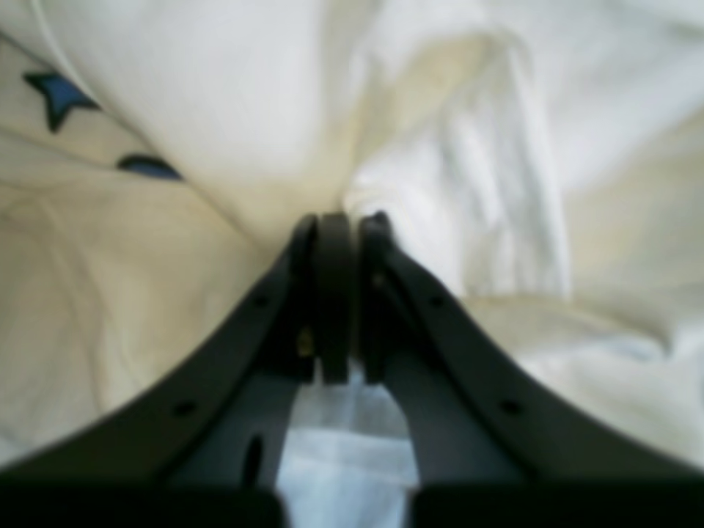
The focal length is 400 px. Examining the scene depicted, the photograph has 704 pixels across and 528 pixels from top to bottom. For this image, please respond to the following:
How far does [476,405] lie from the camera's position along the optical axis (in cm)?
6.0

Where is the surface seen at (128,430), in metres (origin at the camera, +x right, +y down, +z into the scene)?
(-0.031, 0.023, 0.055)

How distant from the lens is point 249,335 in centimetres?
7.6

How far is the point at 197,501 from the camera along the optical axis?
0.129 ft

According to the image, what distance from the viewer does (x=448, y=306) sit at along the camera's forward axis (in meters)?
0.084

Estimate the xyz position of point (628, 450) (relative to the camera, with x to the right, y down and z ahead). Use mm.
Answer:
(37, 25, 53)

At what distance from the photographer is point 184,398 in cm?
6.1

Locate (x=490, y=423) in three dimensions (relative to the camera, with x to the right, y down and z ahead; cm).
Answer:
(2.0, 2.3, 5.7)

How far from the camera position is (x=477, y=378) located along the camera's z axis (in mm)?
66

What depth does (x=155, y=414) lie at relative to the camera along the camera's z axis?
0.058 metres

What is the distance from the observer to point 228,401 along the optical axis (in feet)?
0.202

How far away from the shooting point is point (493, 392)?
0.206ft
